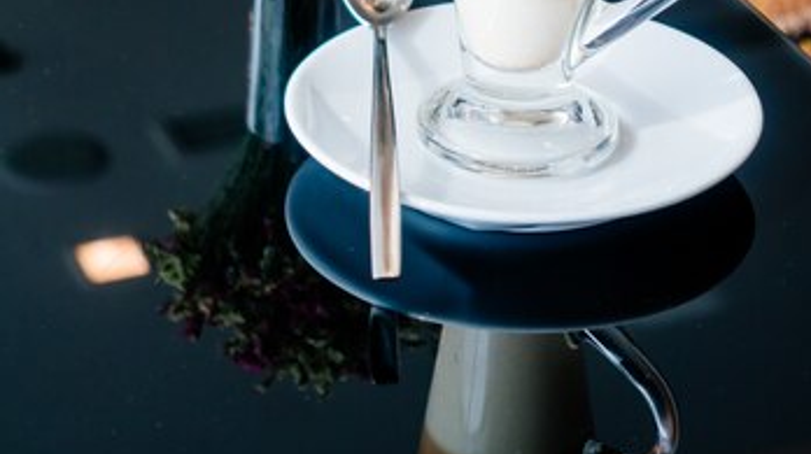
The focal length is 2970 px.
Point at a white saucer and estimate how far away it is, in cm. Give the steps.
Pixel: (635, 75)
Edges: (285, 108), (760, 131)
Apparent span = sqrt((760 - 285)^2 + (131 - 108)^2) = 476 px
True span: about 15.1 cm
Depth = focal length * true span / apparent span = 2970 * 15.1 / 476 = 94.2 cm
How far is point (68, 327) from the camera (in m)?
0.884
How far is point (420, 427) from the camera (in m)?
0.848
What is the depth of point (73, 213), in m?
0.941
